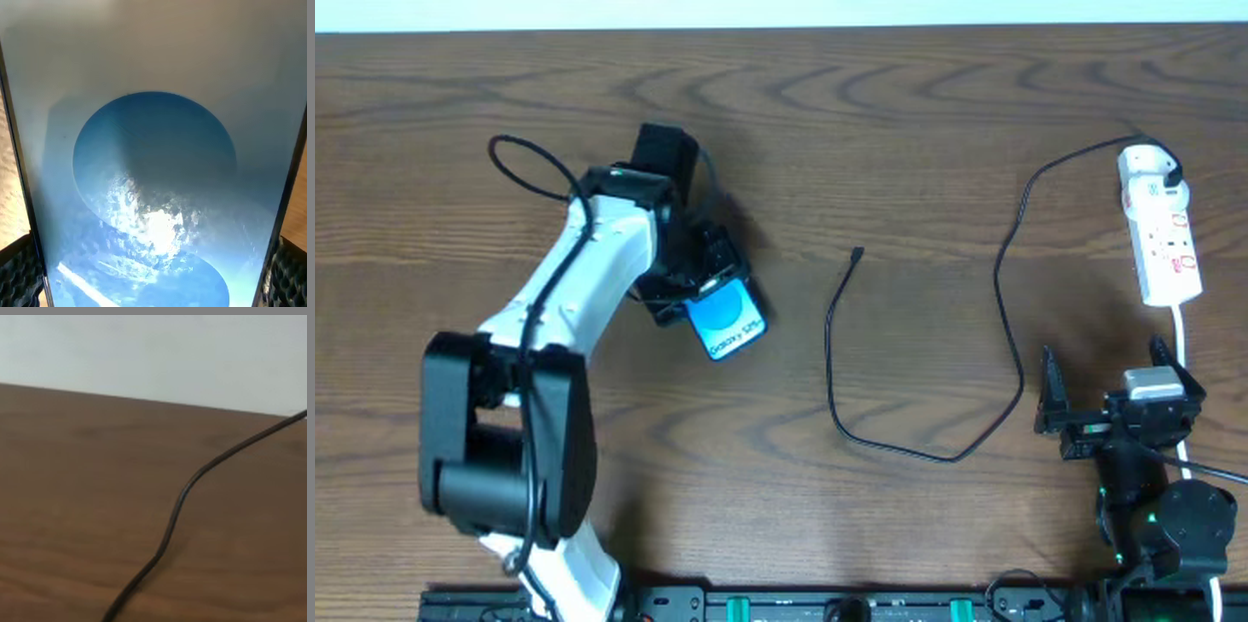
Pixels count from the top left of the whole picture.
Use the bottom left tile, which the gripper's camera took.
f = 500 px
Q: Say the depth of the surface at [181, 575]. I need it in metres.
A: 0.353 m
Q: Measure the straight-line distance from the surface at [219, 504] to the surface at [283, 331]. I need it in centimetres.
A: 24.9 cm
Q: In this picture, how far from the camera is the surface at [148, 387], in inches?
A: 24.4 in
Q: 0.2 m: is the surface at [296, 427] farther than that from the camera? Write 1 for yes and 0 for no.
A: 1
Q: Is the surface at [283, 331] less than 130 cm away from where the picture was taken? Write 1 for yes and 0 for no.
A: 1
